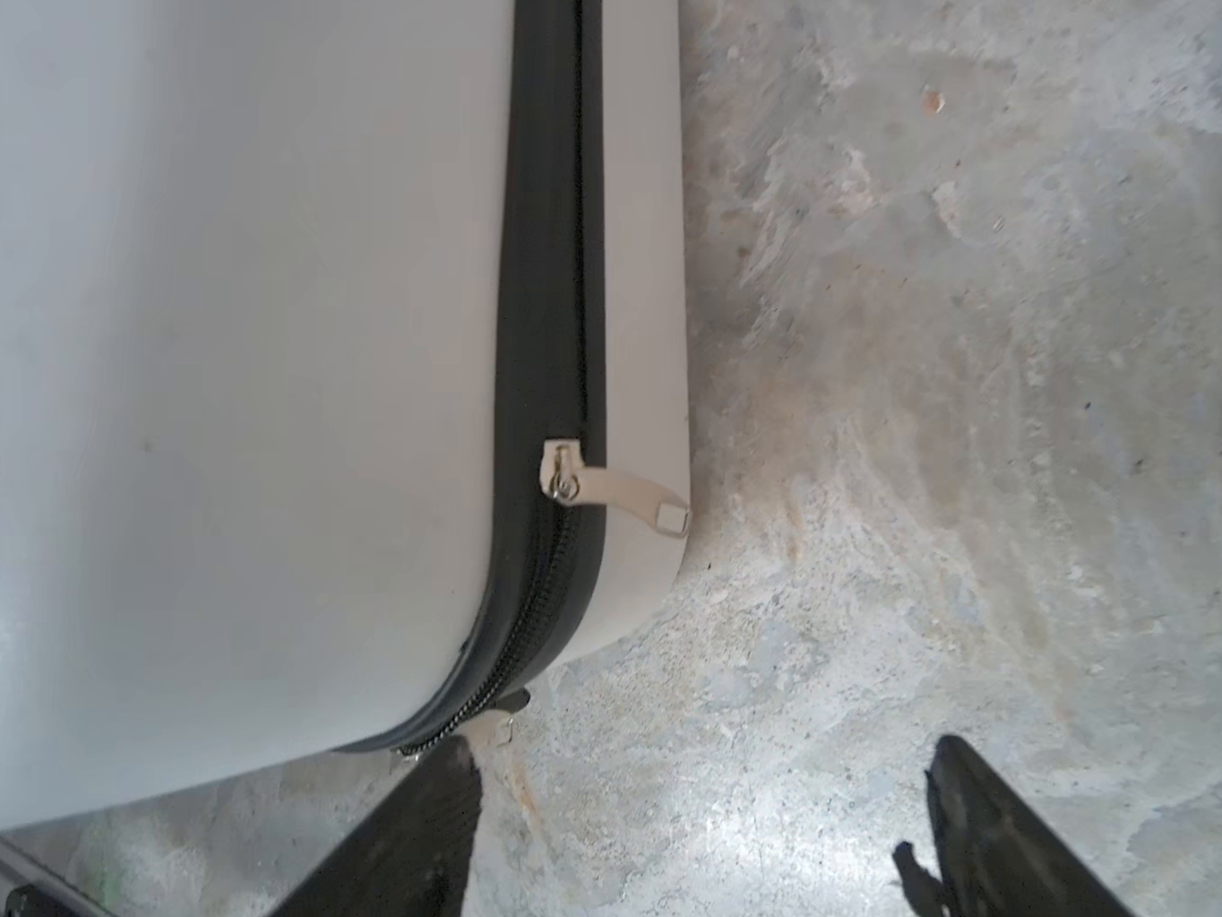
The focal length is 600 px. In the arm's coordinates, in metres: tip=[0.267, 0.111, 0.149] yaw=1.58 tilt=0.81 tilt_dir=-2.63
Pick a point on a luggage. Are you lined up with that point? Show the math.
Luggage: at (273, 372)
Going straight down, the gripper lands at: (855, 655)
Offset right in the image ~ -0.054 m
Offset up in the image ~ 0.059 m
Image right, in the arm's axes = (cos(yaw), sin(yaw)) = (cos(1.58), sin(1.58)) = (-0.009, 1.000)
Image up, in the arm's axes = (-sin(yaw), cos(yaw)) = (-1.000, -0.009)
Move = offset right * image right + offset up * image up = -0.054 * (-0.009, 1.000) + 0.059 * (-1.000, -0.009) = (-0.059, -0.055) m
Target = tip + move = (0.267, 0.111) + (-0.059, -0.055) = (0.208, 0.056) m
Length of the move = sqrt((-0.059)**2 + (-0.055)**2) = 0.081 m
Lined up (within 0.02 m)? 0.081 >= 0.02, so no
